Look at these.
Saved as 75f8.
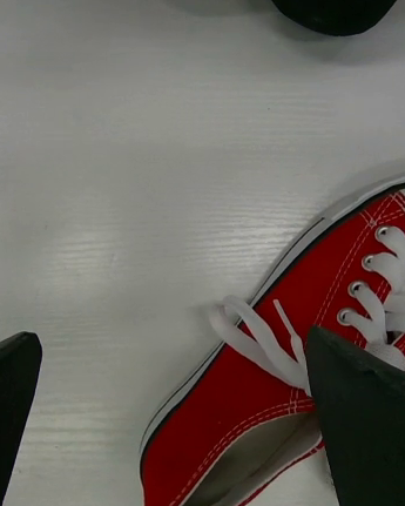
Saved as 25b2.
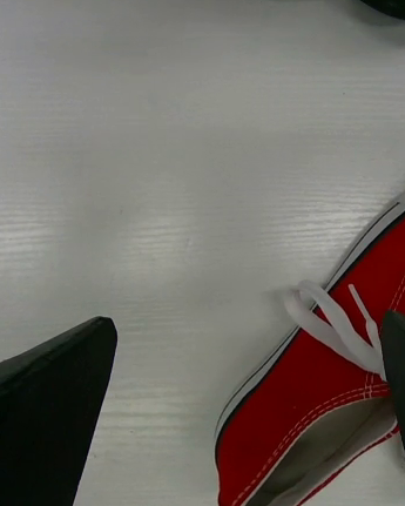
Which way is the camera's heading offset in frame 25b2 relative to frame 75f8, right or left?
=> left
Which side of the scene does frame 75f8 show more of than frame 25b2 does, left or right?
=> right
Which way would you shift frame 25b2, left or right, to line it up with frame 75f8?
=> left
